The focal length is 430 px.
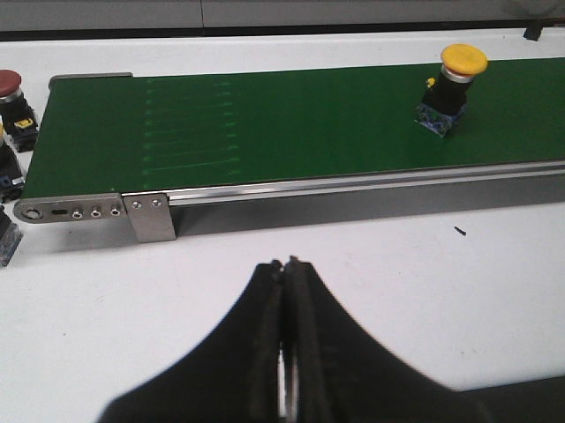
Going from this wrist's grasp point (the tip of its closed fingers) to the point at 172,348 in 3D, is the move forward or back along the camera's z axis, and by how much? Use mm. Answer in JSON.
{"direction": "forward", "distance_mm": 233}

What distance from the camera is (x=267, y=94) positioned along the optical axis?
43.9 centimetres

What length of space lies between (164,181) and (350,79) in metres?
0.226

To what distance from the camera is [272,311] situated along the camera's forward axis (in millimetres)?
85

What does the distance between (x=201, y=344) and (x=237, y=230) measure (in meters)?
0.350

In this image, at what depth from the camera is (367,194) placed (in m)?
0.461

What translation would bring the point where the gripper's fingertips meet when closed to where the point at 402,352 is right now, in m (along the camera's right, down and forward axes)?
(0.098, 0.098, 0.243)

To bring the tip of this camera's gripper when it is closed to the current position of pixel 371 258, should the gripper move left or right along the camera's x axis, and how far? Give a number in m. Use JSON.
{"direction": "right", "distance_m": 0.084}

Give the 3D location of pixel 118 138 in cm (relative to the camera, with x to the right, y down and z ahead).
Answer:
(-14.6, -4.9, 38.7)

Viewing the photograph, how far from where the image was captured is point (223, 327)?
78mm

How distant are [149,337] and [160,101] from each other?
0.217 m

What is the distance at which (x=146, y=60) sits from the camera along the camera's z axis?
57.6 cm

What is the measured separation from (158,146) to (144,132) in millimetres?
23

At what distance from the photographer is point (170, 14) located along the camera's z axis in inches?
23.52

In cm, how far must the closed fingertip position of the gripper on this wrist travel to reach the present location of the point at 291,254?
29.5

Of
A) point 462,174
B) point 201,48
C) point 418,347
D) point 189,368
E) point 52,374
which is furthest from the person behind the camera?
point 201,48

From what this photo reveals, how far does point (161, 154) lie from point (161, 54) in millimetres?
264

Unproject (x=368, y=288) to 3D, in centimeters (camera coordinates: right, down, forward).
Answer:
(7.7, 8.6, 39.3)

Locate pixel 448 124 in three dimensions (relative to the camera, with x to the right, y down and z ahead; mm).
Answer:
(154, -64, 408)

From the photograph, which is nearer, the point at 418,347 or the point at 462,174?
the point at 418,347

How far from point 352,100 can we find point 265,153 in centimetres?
11.8

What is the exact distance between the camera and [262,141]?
397 mm

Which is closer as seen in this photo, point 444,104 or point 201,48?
point 444,104

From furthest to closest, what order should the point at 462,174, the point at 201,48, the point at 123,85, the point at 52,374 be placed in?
the point at 201,48 → the point at 123,85 → the point at 462,174 → the point at 52,374

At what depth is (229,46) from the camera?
0.611 metres

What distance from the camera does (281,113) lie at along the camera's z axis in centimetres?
42.2
